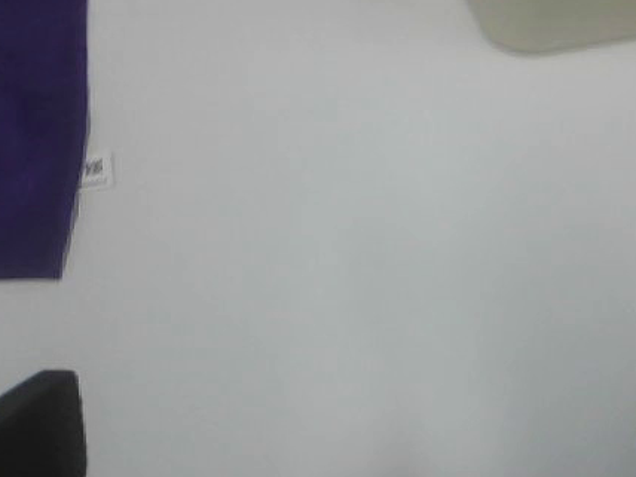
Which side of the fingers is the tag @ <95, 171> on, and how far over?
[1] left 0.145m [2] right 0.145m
1
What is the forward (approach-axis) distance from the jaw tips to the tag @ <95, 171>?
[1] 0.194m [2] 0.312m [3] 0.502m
2
